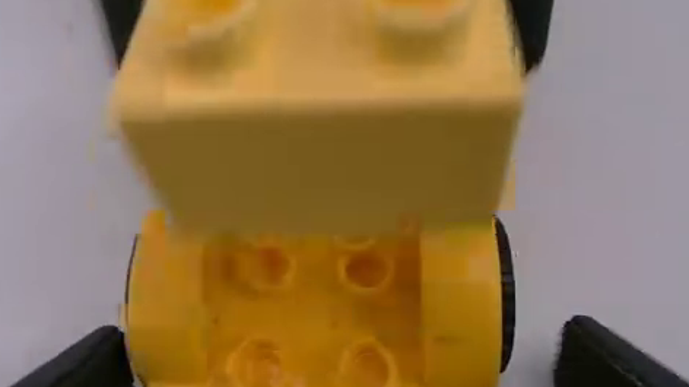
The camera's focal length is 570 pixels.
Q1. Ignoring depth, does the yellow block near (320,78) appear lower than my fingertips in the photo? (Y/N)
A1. N

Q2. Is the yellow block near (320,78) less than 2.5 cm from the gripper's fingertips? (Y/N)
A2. N

